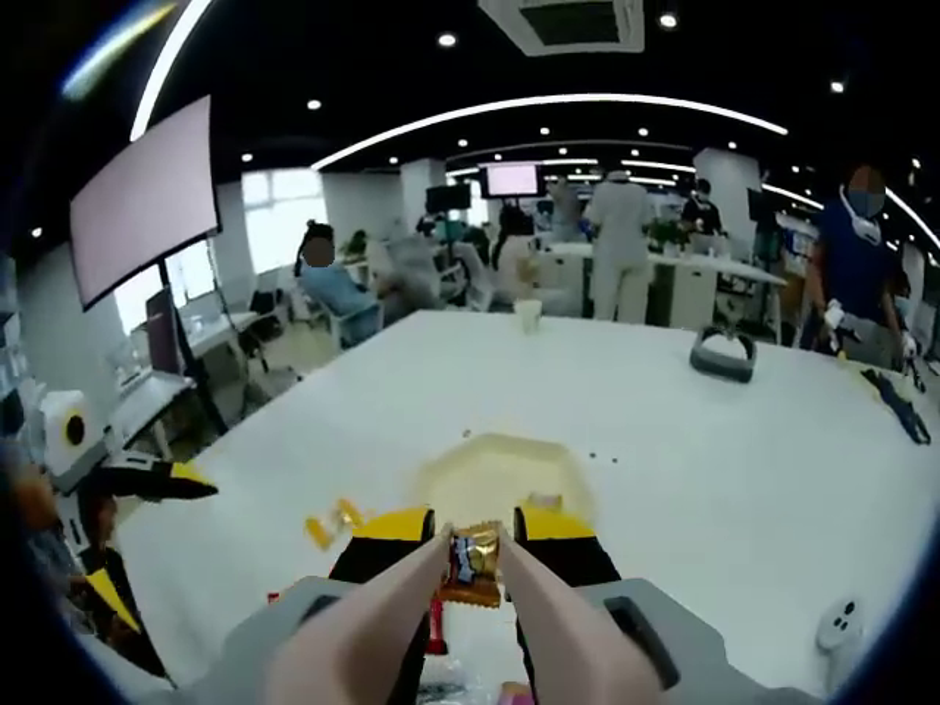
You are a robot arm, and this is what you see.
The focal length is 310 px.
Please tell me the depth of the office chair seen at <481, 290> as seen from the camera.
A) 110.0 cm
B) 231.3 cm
B

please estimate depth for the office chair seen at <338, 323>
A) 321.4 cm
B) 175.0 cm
B

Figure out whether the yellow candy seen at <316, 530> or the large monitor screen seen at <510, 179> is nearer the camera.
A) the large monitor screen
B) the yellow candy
B

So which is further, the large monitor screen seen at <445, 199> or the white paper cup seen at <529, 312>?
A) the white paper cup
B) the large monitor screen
B

